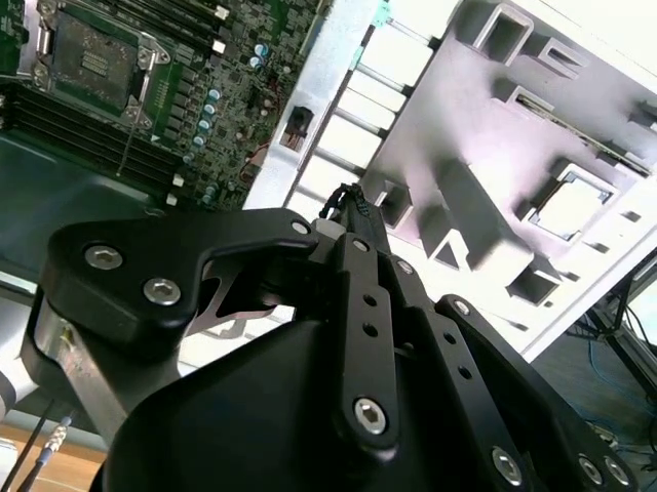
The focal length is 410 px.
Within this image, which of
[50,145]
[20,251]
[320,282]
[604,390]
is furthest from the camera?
[604,390]

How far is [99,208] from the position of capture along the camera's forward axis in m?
0.328

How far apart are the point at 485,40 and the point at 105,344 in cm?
32.0

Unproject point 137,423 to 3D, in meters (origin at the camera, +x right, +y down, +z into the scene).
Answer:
(-0.026, 0.025, 0.056)

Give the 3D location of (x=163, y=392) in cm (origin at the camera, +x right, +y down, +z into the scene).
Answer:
(-2.5, 2.3, 6.2)

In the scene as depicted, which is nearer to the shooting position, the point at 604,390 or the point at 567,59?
the point at 567,59

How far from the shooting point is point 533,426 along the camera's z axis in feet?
0.301

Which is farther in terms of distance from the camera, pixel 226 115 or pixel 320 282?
pixel 226 115

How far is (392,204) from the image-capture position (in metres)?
0.363

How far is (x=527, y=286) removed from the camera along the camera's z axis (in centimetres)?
40.5

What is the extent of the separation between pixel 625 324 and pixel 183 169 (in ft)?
4.027

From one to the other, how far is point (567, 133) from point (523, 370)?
307 millimetres

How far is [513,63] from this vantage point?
312mm

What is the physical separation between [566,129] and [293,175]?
10.51 inches

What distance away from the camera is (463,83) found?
322mm

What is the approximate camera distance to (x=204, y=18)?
0.290m

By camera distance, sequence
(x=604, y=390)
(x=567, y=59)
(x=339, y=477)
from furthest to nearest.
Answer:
(x=604, y=390) > (x=567, y=59) > (x=339, y=477)

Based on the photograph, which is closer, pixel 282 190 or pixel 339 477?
pixel 339 477

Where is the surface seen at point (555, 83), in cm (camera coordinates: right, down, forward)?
(18.1, -12.6, 31.9)

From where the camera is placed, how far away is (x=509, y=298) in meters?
0.439

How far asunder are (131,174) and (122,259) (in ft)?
1.028

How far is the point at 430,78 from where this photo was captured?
1.053 ft

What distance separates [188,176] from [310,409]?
31.1 centimetres
